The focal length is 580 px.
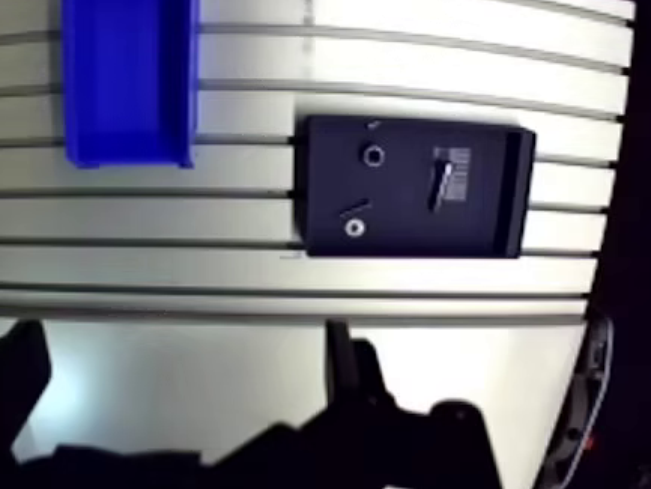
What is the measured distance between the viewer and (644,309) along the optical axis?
1725 millimetres

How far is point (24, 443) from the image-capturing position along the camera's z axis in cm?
58.9

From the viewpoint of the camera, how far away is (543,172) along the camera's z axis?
547mm

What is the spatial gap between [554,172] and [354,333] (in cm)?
26.1

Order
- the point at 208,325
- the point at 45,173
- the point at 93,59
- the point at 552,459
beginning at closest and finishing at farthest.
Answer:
the point at 93,59, the point at 45,173, the point at 208,325, the point at 552,459

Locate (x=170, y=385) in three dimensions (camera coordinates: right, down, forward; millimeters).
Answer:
(-162, 148, 577)

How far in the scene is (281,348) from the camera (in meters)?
0.576

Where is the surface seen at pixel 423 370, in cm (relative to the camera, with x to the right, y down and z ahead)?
(10.5, 13.4, 59.9)

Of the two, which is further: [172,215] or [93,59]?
[172,215]

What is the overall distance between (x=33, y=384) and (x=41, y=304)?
44.3cm

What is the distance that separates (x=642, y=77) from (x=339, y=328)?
5.477 ft

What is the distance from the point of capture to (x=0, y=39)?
45.1cm

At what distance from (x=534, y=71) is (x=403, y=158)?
157 millimetres

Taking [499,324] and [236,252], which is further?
[499,324]

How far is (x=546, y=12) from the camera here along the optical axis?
489mm

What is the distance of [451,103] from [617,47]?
7.58 inches

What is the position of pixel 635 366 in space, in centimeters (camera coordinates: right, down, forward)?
(110.8, 41.8, 180.3)

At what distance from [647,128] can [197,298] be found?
4.910 ft

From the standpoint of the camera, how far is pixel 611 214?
1.582 metres

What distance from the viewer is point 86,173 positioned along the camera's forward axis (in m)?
0.501

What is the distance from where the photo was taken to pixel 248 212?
1.745 ft

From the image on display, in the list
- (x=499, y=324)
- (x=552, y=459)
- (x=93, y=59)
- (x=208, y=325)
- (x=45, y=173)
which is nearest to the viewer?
(x=93, y=59)

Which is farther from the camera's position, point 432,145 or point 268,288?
point 268,288
